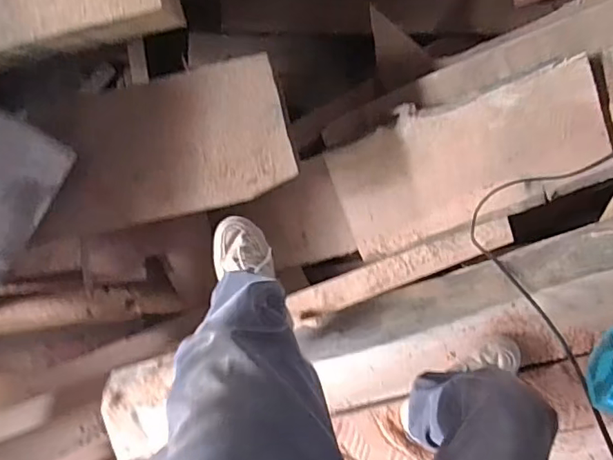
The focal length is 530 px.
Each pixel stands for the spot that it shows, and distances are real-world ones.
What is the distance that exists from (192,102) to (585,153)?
115.3cm

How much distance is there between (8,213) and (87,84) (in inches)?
38.75

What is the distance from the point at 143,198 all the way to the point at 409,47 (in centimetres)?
94.8

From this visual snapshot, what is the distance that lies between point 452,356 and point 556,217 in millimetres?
750

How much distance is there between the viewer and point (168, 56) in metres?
2.309

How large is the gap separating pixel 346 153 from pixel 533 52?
0.621 meters

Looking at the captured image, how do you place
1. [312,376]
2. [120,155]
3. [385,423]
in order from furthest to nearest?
[120,155] → [385,423] → [312,376]

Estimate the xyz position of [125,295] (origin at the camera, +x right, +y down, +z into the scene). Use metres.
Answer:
(-0.659, 0.262, 2.141)

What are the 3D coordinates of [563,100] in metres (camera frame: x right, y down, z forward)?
(0.756, -0.374, 1.493)

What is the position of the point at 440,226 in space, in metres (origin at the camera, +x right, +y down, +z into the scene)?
(0.441, -0.005, 1.682)

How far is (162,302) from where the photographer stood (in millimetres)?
2084

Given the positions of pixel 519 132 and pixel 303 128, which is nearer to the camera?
pixel 519 132

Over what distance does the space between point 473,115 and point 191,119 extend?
825 mm

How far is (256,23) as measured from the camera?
2.195 metres

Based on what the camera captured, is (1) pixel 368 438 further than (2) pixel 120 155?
No

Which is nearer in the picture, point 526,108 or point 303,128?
point 526,108

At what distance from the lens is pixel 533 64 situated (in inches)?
59.35

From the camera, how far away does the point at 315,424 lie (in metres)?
0.600

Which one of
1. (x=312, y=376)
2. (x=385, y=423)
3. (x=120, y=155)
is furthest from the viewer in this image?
(x=120, y=155)

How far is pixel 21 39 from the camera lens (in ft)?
4.585

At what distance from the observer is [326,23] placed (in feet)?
6.818

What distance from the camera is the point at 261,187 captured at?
1599mm

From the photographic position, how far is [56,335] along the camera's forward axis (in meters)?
1.843
